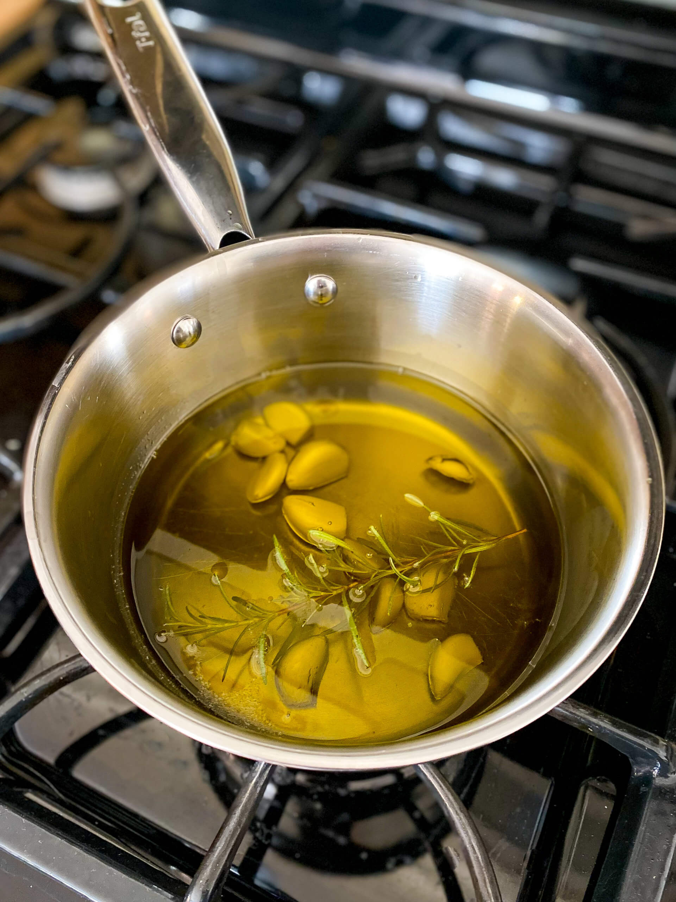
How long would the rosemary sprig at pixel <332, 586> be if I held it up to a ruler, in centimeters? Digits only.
13.7
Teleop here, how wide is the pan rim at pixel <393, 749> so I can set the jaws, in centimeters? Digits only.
17.3
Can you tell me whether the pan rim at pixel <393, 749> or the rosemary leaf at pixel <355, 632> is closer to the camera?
pan rim
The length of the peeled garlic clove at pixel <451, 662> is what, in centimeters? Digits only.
2.4
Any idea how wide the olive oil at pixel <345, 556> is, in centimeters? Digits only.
16.5
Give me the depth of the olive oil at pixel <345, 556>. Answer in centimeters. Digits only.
40.8
